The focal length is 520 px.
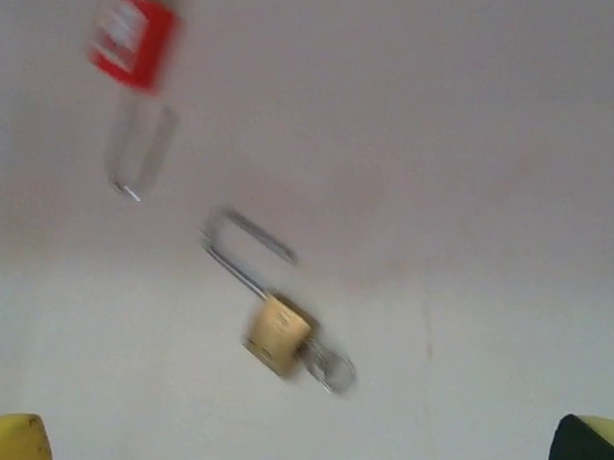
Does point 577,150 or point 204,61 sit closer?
point 577,150

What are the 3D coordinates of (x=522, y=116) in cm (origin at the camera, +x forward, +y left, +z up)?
(18.7, -7.7, 4.0)

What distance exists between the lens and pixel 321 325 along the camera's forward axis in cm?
22.7

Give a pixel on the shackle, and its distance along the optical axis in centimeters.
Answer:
(249, 249), 25.1 centimeters

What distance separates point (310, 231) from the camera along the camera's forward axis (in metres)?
0.232

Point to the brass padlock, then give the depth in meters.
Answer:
(278, 334), 0.225 meters

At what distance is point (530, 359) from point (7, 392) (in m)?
0.362

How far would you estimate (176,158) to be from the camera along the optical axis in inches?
11.08

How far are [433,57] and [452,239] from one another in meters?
0.072

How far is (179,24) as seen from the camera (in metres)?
0.285

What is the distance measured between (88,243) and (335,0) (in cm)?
20.6

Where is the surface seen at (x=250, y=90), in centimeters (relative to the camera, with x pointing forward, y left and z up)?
(25.5, 2.8, 6.8)

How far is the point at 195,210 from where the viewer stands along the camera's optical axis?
27.2 centimetres

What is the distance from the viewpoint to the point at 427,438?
0.650 feet

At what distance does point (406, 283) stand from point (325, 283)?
0.038 m

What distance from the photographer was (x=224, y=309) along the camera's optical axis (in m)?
0.258

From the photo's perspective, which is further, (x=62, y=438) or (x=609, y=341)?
(x=62, y=438)

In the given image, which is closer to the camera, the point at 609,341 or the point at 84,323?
the point at 609,341

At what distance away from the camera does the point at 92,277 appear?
31.7 cm
